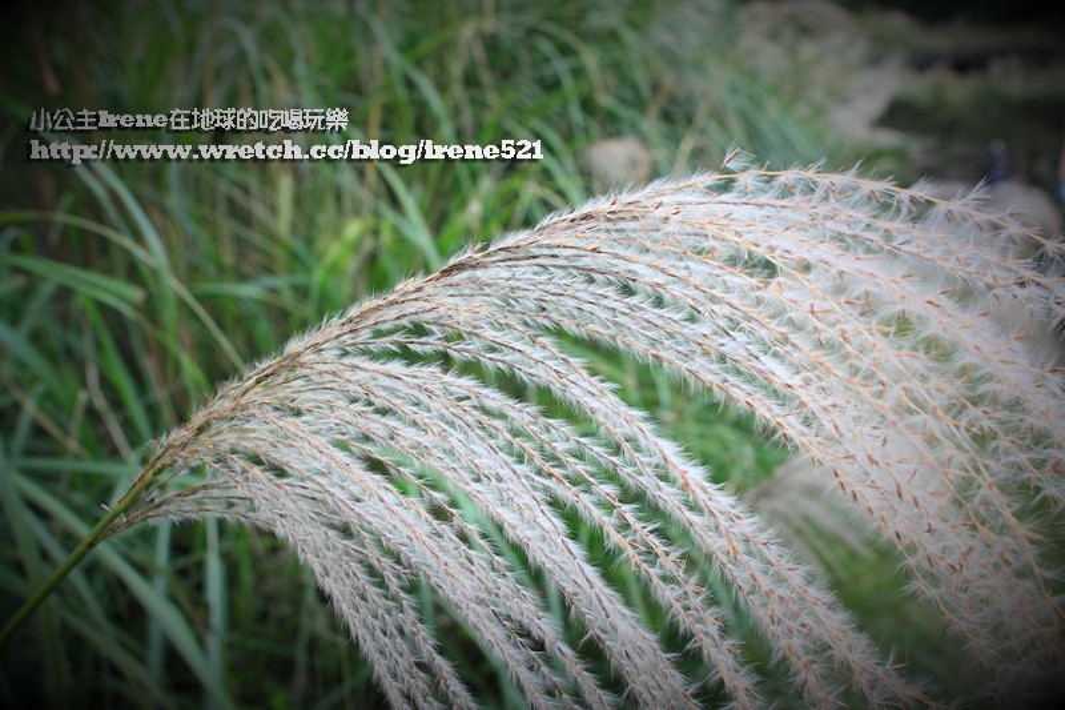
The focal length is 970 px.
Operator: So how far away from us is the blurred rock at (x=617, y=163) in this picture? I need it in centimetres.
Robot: 214.8
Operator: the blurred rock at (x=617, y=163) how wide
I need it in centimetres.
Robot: 15.0
